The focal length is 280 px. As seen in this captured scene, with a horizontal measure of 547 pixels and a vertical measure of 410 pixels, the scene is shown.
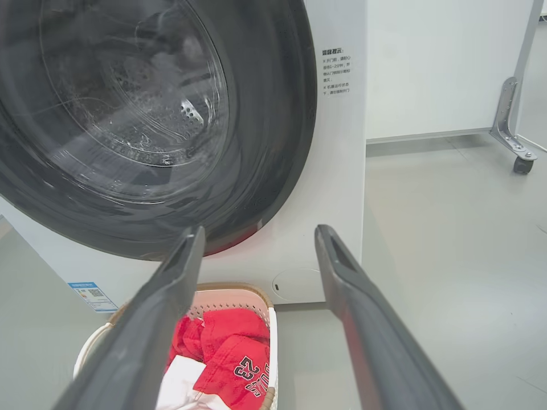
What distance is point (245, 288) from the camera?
458mm

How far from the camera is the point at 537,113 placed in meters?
1.143

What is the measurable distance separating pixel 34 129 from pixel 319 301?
0.578m

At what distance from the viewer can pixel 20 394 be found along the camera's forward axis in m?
0.528

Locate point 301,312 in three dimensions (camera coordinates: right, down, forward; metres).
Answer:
(0.059, 0.233, 0.586)

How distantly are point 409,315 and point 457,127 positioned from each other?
71.3cm

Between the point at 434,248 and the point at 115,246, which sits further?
the point at 434,248

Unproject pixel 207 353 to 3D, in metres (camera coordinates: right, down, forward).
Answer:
(-0.107, 0.240, 0.432)

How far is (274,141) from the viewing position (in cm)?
34.9

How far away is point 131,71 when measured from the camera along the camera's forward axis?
1.188 ft

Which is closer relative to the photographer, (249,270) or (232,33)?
(232,33)

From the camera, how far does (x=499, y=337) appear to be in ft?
1.533

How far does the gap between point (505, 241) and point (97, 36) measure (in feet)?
2.812

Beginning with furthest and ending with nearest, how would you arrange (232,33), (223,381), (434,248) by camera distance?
1. (434,248)
2. (223,381)
3. (232,33)

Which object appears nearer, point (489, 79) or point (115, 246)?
point (115, 246)

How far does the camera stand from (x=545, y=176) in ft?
2.668

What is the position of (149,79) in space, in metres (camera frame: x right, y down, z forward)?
(-0.159, -0.161, 0.368)

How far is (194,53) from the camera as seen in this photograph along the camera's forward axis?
333 mm

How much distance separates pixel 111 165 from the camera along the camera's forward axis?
1.396 feet

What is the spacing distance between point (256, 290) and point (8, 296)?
871 mm

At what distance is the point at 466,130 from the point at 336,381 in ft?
2.993

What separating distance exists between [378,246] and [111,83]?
63.2cm

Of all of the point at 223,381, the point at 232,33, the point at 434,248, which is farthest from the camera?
the point at 434,248
